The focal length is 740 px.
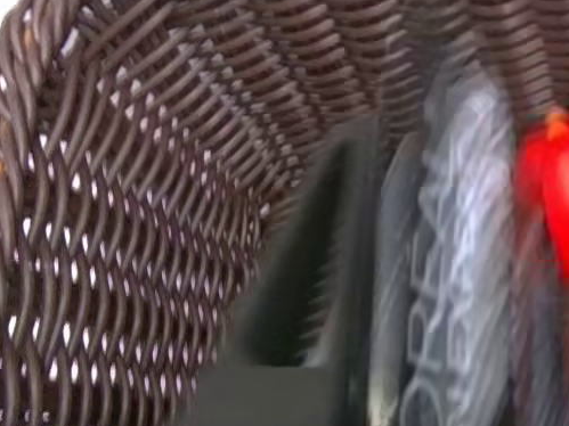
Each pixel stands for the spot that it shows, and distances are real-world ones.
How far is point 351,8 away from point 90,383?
116 mm

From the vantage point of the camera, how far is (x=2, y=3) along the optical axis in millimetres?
240

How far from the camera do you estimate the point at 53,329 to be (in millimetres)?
178

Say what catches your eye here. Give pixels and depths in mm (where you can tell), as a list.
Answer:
- silver tube [454,250]
- basket wall [102,90]: 207 mm

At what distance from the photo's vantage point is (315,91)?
0.233 meters

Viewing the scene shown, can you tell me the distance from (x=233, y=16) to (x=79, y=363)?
98 mm

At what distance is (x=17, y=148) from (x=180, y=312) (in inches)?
2.43

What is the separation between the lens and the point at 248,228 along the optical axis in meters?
0.251

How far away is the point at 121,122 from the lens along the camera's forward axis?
0.693 ft

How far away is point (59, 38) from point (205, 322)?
8.7 centimetres

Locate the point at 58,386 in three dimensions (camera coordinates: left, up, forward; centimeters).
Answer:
(4.7, -3.7, 17.6)

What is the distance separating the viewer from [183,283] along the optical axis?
22.0 cm

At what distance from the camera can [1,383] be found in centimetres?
16.9

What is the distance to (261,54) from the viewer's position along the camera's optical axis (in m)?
0.221

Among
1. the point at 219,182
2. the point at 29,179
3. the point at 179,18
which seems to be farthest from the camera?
the point at 219,182

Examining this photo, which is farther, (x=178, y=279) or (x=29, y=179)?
(x=178, y=279)

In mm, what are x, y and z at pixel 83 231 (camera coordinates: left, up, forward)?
(47, -4, 193)

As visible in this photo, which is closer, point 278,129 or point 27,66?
point 27,66
